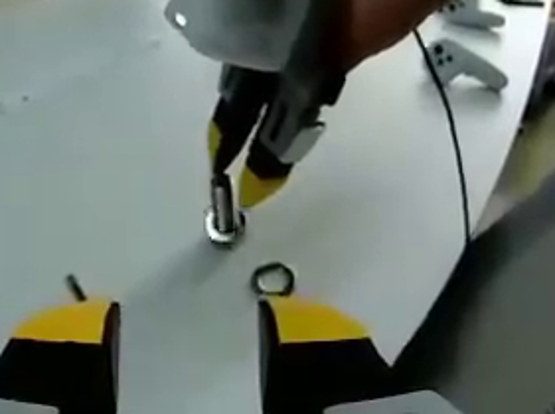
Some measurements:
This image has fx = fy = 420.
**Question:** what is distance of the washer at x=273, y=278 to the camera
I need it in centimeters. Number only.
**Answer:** 33.5

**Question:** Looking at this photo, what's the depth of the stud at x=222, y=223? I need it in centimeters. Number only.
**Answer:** 34.2

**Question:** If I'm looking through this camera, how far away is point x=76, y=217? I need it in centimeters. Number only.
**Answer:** 37.3

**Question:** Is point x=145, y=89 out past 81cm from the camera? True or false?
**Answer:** false

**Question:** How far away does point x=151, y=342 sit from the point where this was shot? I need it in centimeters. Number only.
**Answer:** 29.1

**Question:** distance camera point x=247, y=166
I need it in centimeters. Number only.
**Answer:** 28.2

